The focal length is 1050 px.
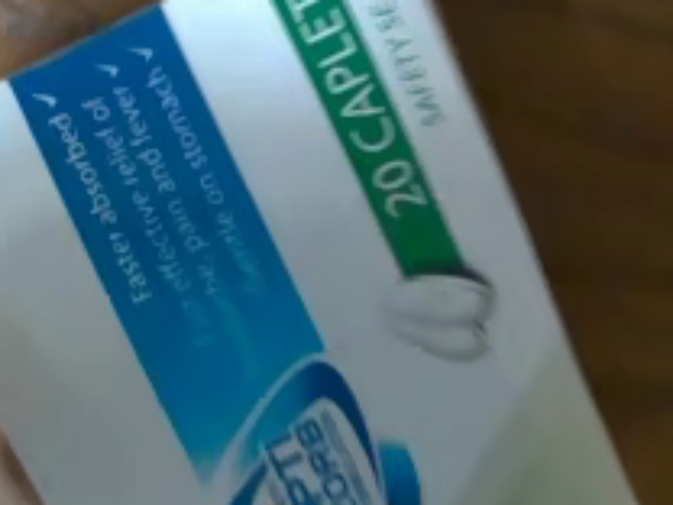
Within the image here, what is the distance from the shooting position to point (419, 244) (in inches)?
3.60

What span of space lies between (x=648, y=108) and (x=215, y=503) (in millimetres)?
68

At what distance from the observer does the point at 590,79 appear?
122 millimetres

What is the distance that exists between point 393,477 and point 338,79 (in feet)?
0.116

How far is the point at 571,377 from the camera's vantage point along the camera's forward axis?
0.097 meters

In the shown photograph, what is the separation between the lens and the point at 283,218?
0.294 feet

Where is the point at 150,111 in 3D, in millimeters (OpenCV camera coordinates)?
(-16, -12, 88)

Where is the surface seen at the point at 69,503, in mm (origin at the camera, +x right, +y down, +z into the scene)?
(-24, 22, 94)

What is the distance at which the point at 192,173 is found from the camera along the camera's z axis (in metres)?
0.089

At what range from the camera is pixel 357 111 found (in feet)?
0.294

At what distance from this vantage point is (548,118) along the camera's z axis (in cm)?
12.2

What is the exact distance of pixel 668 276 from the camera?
0.126 metres

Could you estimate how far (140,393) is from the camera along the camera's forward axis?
9.1cm

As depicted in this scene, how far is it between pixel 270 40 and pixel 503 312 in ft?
0.103

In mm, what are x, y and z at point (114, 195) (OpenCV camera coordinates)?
(-19, -5, 88)
